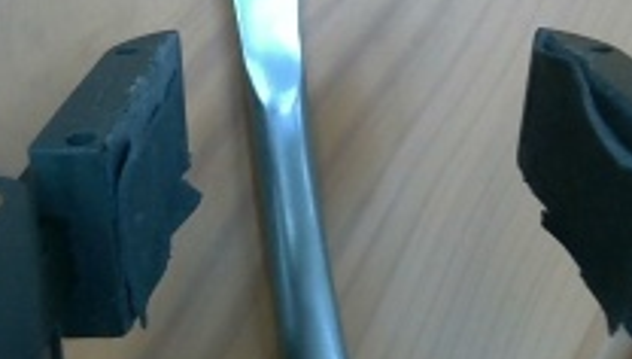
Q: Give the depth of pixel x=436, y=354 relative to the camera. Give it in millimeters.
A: Maybe 144 millimeters.
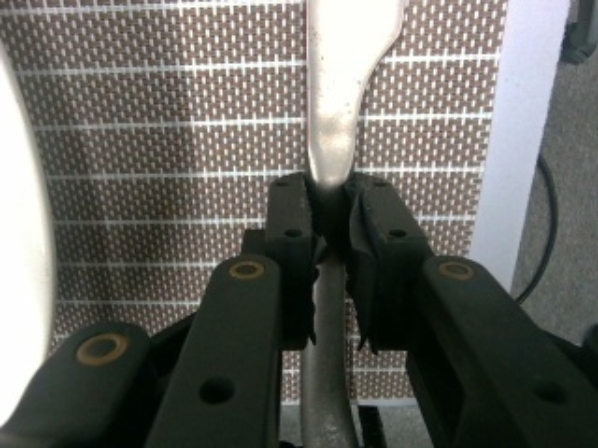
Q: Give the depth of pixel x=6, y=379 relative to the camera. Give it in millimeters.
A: Maybe 106 millimeters.
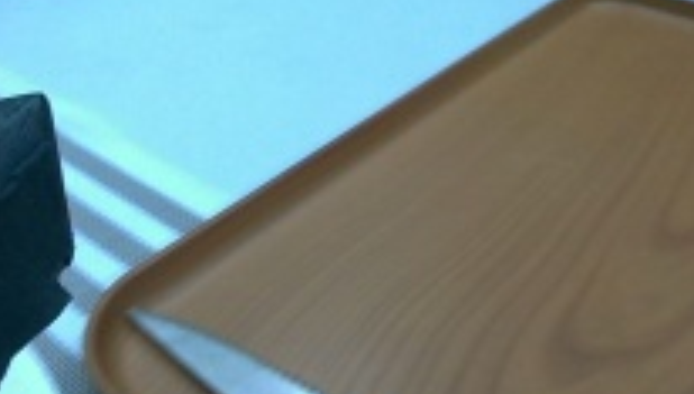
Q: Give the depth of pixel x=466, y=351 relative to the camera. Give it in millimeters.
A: Maybe 220 millimeters.
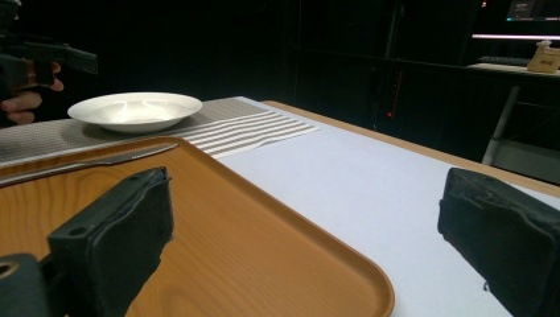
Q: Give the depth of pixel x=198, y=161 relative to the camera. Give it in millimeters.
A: Maybe 383 millimeters.
